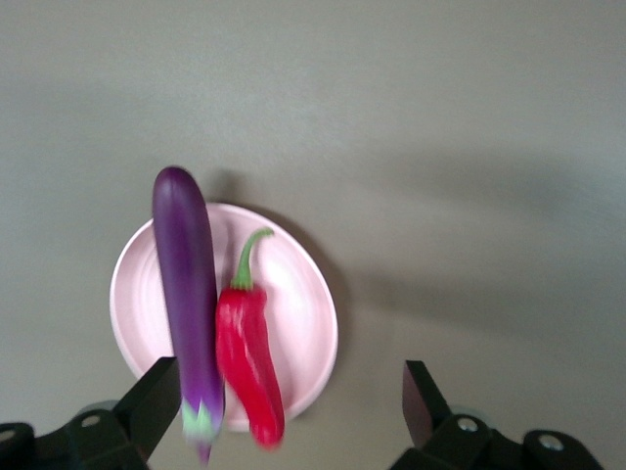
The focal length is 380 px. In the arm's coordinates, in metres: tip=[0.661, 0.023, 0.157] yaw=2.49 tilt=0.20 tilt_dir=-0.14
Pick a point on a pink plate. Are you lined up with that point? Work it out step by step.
Pink plate: pixel (298, 323)
Where the gripper would land: (336, 281)
Error right in the picture: about -0.031 m
Error up in the picture: about -0.036 m
Picture right, in the arm's axes = (cos(yaw), sin(yaw)) = (cos(2.49), sin(2.49)) = (-0.795, 0.606)
Picture up, in the arm's axes = (-sin(yaw), cos(yaw)) = (-0.606, -0.795)
Move = error right * picture right + error up * picture up = -0.031 * (-0.795, 0.606) + (-0.036) * (-0.606, -0.795) = (0.046, 0.010) m
New position = tip + move = (0.661, 0.023) + (0.046, 0.010) = (0.707, 0.033) m
Distance to move = sqrt(0.046^2 + 0.010^2) = 0.047 m
Lined up (within 0.02 m)? 0.047 >= 0.02, so no
